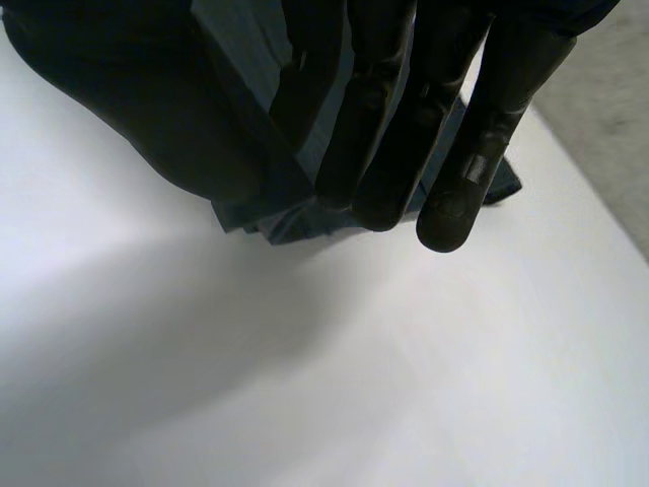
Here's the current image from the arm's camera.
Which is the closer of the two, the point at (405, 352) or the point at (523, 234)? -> Going with the point at (405, 352).
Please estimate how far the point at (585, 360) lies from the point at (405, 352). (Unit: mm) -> Looks like 222 mm.
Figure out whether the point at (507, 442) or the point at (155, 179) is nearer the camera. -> The point at (155, 179) is the nearer one.
